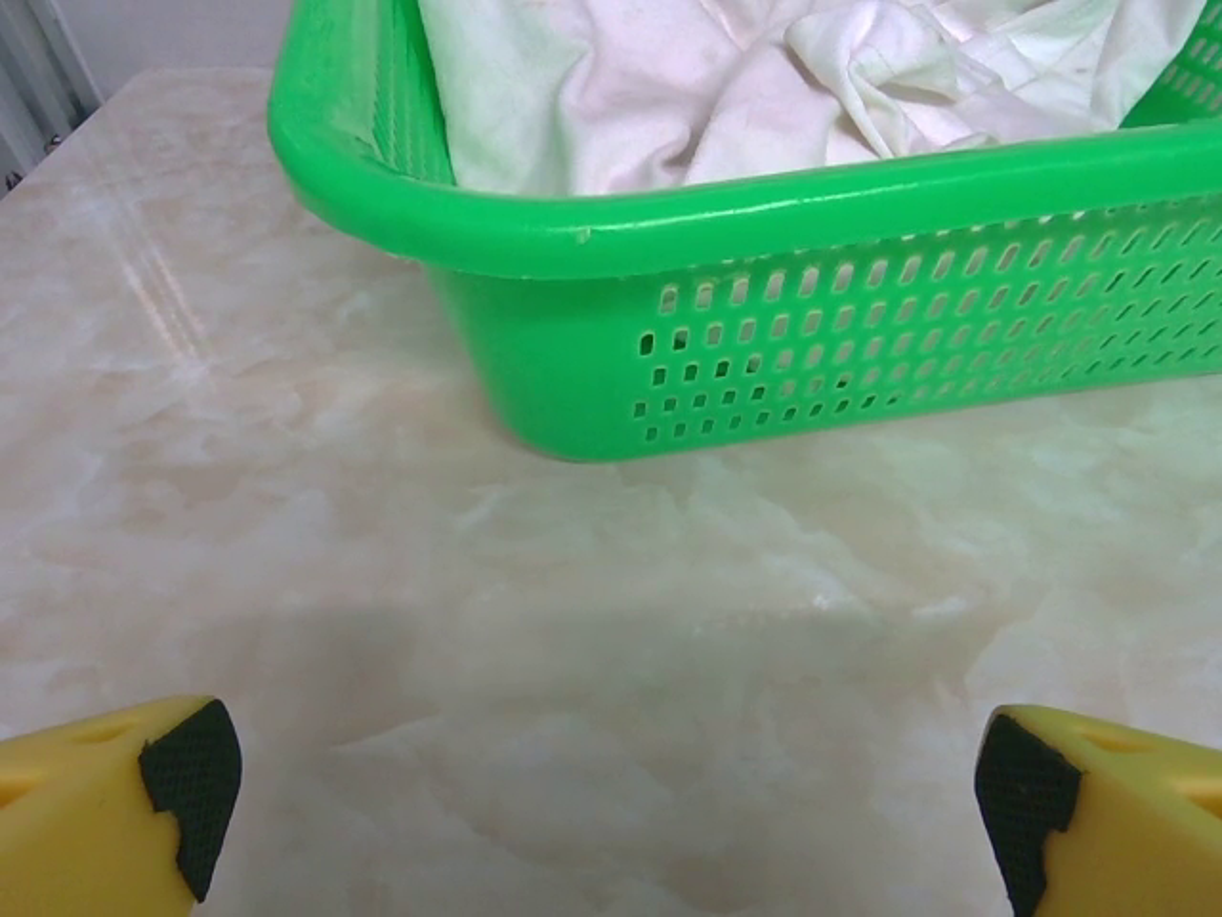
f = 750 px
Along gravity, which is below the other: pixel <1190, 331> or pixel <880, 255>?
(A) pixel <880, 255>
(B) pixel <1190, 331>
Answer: B
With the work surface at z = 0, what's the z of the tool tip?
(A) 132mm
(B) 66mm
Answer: B
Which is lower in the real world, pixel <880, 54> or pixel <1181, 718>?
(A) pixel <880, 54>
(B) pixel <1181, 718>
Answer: B
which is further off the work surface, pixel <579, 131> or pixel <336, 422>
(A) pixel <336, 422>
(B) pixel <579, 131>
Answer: B
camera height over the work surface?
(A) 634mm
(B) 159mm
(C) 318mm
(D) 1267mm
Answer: B
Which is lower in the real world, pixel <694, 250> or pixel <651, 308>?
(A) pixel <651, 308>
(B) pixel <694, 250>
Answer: A
